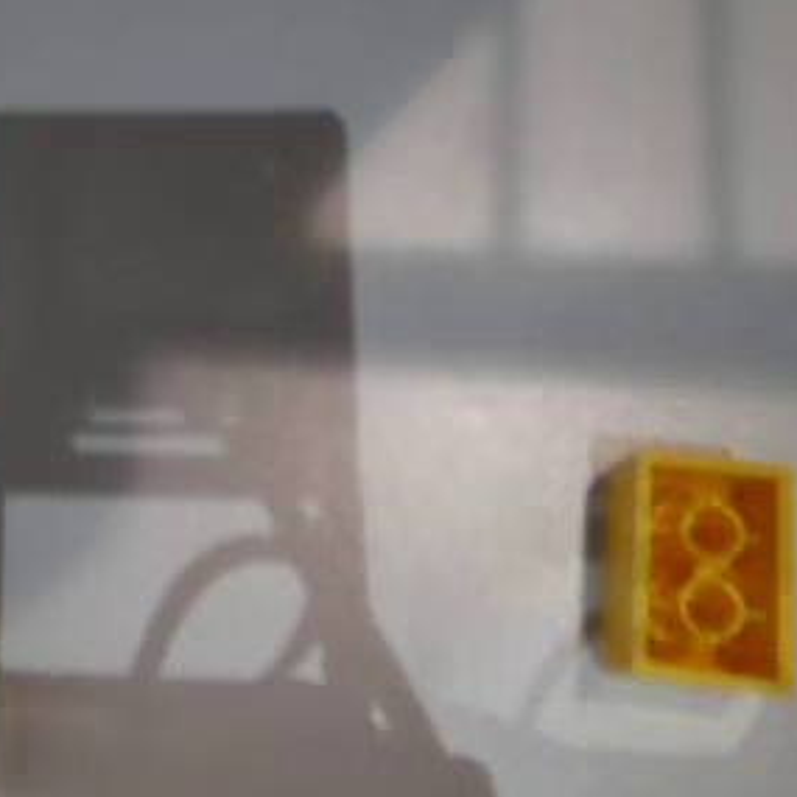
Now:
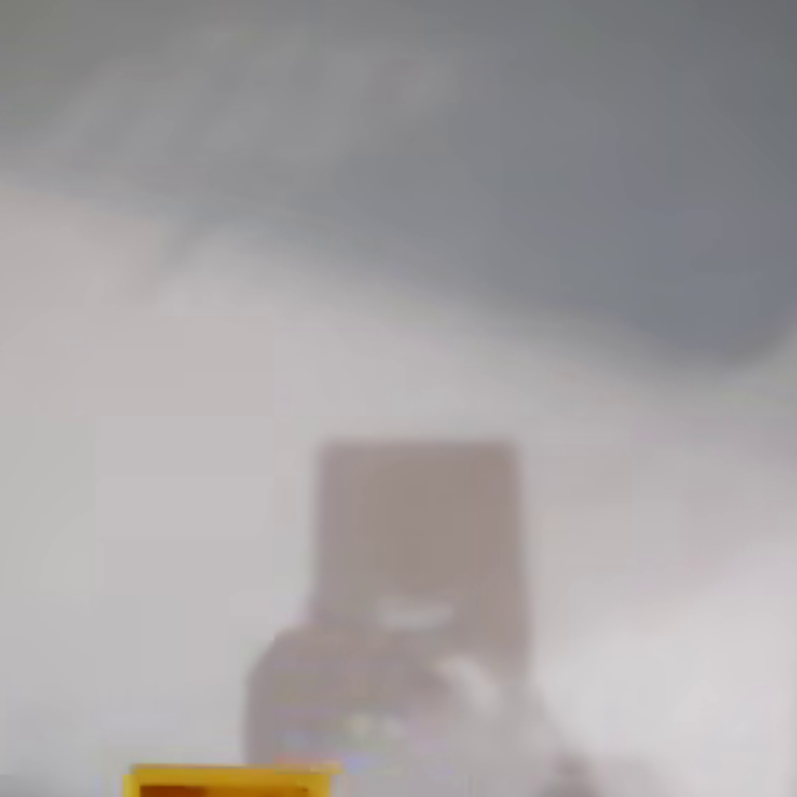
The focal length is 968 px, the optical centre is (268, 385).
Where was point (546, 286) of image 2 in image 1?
out of view
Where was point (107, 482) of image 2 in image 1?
out of view
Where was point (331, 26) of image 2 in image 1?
out of view
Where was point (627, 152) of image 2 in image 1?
out of view
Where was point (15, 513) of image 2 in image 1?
out of view
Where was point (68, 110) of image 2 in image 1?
out of view
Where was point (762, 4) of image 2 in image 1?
out of view
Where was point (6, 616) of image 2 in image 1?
out of view
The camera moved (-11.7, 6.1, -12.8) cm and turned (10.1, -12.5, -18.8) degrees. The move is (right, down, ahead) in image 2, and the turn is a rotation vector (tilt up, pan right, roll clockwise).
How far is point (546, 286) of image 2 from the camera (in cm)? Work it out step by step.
In image 1: out of view, so can't triangulate
Depth ≈ 26.2 cm
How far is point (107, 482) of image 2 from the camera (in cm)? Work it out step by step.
In image 1: out of view, so can't triangulate
Depth ≈ 26.2 cm
